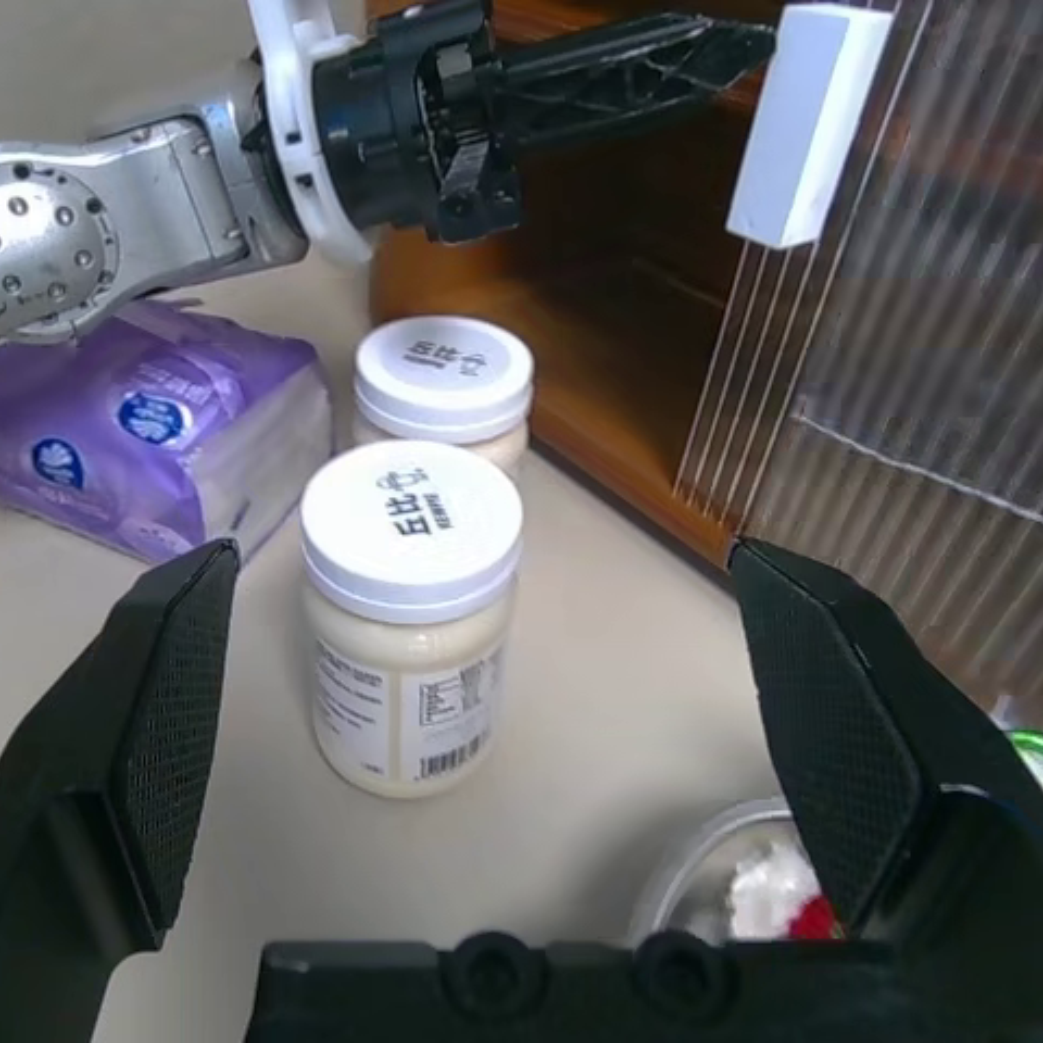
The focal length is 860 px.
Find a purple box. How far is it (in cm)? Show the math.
Location: (144, 424)
Edges: (103, 541), (170, 307)
Span in the image = √((170 - 103)² + (541 - 307)²) = 243 px
Actual span ≈ 9.2 cm
Distance from the camera = focal length × actual span / span in the image = 860 × 9.2 / 243 = 32.6 cm
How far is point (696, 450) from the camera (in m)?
0.318
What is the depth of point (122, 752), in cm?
7.2
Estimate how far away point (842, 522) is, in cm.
27.6
